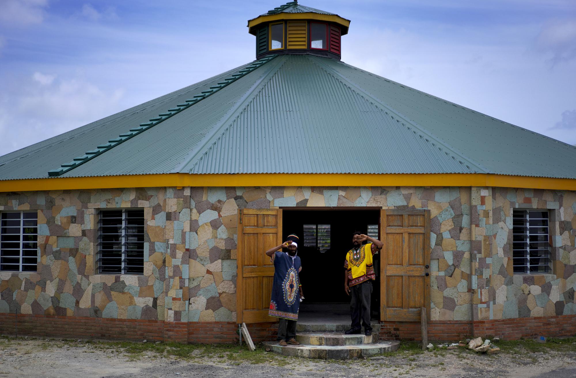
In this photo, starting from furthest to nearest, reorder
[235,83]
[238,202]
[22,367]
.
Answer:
1. [235,83]
2. [238,202]
3. [22,367]

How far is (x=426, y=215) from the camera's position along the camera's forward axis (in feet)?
36.8

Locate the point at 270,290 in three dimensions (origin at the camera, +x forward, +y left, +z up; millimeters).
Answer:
(11156, 322, -1821)

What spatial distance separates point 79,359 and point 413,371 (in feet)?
17.3

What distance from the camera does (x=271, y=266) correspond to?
1114 cm

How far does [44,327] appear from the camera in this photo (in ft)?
39.9

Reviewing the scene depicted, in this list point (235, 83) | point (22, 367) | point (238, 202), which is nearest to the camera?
point (22, 367)

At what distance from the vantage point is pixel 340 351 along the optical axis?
1014 cm

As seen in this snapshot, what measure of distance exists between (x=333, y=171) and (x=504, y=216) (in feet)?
11.2

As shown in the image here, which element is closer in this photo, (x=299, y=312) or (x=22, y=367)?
(x=22, y=367)

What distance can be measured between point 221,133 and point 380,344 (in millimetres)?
5021

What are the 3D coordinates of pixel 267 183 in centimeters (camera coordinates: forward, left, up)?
(1112, 36, 10)

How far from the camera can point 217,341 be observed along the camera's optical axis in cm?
1102

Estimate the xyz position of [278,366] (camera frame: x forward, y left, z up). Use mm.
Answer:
(9555, 148, -2725)

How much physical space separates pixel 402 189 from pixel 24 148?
37.4 ft

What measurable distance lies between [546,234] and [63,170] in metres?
9.78

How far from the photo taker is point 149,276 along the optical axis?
11289 millimetres

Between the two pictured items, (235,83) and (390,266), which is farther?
(235,83)

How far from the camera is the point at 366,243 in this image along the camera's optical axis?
1102 centimetres

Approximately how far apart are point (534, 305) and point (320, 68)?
293 inches

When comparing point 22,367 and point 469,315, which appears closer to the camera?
point 22,367

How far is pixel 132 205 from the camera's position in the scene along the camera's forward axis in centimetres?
1152

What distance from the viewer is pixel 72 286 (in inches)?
471
